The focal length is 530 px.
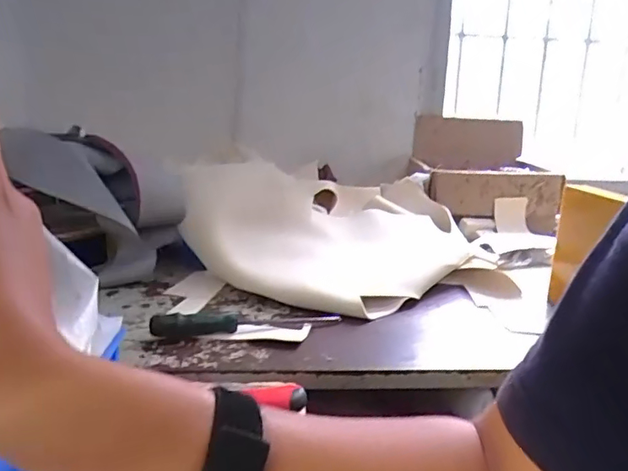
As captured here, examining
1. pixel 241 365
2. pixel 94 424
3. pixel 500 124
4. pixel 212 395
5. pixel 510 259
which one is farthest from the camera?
pixel 500 124

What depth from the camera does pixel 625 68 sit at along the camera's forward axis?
4.896 ft

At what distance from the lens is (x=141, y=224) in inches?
33.22

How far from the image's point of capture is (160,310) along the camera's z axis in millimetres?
780

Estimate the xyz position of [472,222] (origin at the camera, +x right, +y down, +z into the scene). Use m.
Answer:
(0.351, -0.029, 1.162)

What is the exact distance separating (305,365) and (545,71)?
1.211 m

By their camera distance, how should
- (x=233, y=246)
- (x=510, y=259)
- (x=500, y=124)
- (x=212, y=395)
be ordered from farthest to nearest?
(x=500, y=124) > (x=510, y=259) > (x=233, y=246) > (x=212, y=395)

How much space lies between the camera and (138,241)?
33.89 inches

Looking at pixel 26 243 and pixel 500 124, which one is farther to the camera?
pixel 500 124

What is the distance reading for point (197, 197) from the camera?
909 millimetres

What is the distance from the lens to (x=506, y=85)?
145.0 centimetres

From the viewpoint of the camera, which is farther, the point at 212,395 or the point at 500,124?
the point at 500,124

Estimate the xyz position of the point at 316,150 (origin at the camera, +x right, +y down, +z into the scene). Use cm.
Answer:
(0.6, -21.0, 131.1)

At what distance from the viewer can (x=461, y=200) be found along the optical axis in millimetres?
1170

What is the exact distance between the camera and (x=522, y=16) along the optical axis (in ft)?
4.637

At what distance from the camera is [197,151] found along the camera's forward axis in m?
1.148

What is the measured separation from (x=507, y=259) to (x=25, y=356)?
0.953 metres

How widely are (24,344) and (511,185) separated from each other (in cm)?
112.4

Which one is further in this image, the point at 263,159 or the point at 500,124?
the point at 500,124

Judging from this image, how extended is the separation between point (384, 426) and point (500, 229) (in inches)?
38.73

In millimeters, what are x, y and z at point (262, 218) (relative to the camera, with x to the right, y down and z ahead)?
(-95, -32, 978)

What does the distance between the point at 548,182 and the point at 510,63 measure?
17.40 inches

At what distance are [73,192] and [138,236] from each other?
11.6 centimetres
